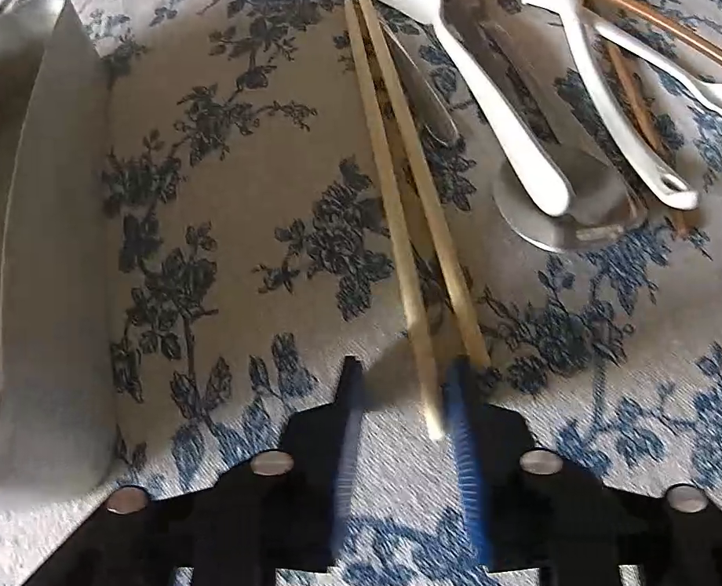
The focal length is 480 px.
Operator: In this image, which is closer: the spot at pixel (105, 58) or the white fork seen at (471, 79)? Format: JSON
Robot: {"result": "white fork seen at (471, 79)"}
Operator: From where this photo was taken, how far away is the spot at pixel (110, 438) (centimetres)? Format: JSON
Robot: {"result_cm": 12.8}
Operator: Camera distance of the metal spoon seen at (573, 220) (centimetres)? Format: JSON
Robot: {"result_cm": 14.3}
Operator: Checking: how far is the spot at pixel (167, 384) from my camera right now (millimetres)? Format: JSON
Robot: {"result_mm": 138}
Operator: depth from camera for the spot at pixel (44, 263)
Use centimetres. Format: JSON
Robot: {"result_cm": 11.5}
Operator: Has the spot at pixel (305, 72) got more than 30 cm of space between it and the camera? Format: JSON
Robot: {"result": false}
